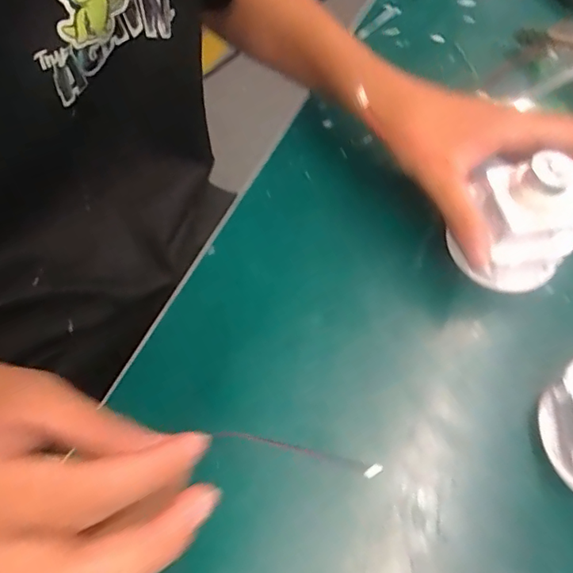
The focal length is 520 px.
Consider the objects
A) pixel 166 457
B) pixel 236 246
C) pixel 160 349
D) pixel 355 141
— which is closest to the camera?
pixel 166 457

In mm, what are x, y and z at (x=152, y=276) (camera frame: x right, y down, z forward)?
(-90, -8, 348)

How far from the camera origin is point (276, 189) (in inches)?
15.01

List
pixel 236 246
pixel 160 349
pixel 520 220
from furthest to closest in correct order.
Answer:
pixel 236 246, pixel 160 349, pixel 520 220

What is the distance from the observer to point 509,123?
0.979ft

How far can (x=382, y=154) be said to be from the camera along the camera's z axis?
40.6 centimetres

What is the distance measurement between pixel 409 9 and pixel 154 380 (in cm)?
41.5

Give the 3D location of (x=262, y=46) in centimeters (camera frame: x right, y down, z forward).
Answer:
(-1.9, -18.7, 39.4)

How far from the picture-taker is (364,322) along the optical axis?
0.34 meters

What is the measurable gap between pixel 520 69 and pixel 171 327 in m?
0.37

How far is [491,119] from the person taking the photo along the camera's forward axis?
0.30 metres

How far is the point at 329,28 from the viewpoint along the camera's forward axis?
1.161ft

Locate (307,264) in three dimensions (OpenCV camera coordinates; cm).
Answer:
(1.4, -1.6, 35.6)

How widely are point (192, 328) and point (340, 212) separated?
0.14m

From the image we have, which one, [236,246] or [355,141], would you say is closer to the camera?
[236,246]

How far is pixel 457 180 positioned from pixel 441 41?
0.23 meters

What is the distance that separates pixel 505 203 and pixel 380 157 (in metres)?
0.13

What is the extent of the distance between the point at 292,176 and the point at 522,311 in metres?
0.19

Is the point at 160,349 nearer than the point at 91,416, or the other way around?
the point at 91,416

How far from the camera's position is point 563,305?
14.07 inches

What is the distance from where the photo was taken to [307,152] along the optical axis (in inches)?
15.62

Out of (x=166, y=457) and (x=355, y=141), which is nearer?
(x=166, y=457)

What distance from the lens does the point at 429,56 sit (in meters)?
0.46
